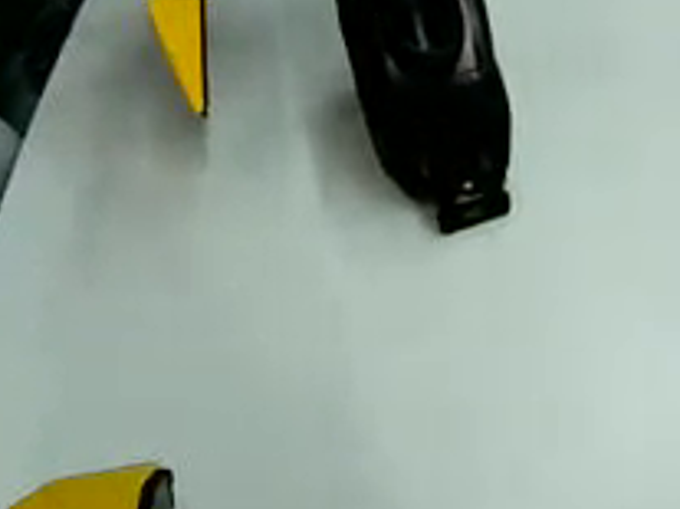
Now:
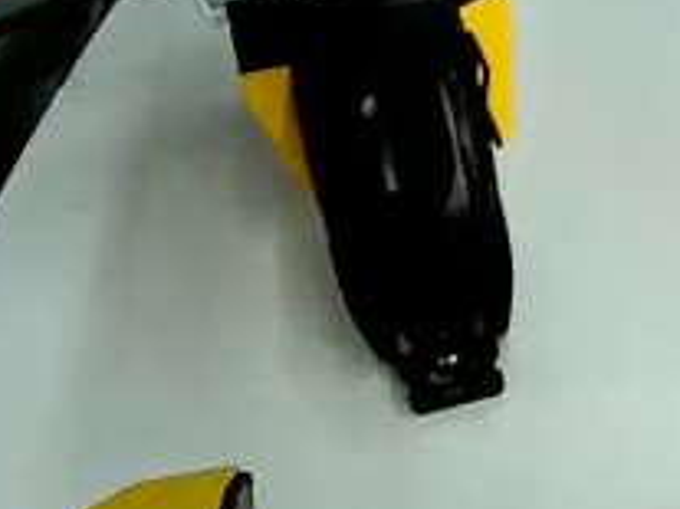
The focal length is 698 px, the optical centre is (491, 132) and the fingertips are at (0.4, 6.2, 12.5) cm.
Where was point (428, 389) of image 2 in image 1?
[453, 208]
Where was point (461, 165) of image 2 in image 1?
[469, 35]
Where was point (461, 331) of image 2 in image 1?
[476, 163]
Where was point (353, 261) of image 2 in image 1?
[388, 113]
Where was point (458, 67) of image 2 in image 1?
out of view
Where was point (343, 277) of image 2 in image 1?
[374, 133]
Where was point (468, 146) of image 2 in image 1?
[473, 20]
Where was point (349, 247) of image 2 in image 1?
[385, 102]
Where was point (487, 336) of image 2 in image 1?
[493, 169]
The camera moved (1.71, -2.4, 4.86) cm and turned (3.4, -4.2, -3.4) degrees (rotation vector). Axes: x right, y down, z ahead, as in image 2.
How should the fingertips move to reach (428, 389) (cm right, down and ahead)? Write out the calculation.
Same point in image 1: (453, 208)
Lens distortion: too large to triangulate
Estimated depth: about 16.1 cm
Right of the camera: about -1.5 cm
Down from the camera: about 6.2 cm
Offset = (right, down, depth) - fingertips = (-1.5, 6.2, 16.1) - (0.4, 6.2, 12.5) = (-1.9, 0.0, 3.6) cm
Between the fingers? no
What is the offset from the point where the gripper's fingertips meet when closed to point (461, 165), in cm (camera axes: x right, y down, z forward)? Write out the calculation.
Same point in image 1: (469, 35)
Lens distortion: small
Without the rotation = (469, 35) rotated by (-3.4, 4.2, 3.4) degrees = (525, 77)
Disparity in y = 77 - 165 = -88 px
Pixels from centre = 77 - 132 = -55 px
Depth = (focal length * move down - pixels from centre * move ahead) / disparity = (698 * (-2.4) - (-55) * 4.86) / (-88) = (-1675.2 - (-267.3)) / (-88) = -1407.9 / (-88) = 16.0 cm
Right of the camera = (x - centre x) * depth / focal length = (461 - 491) * 16.0 / 698 = -0.7 cm
Down from the camera = (y - centre y) * depth / focal length = (165 - 132) * 16.0 / 698 = 0.8 cm
Offset = (right, down, depth) - fingertips = (-0.7, 0.8, 16.0) - (0.4, 6.2, 12.5) = (-1.1, -5.4, 3.5) cm
Between the fingers? no
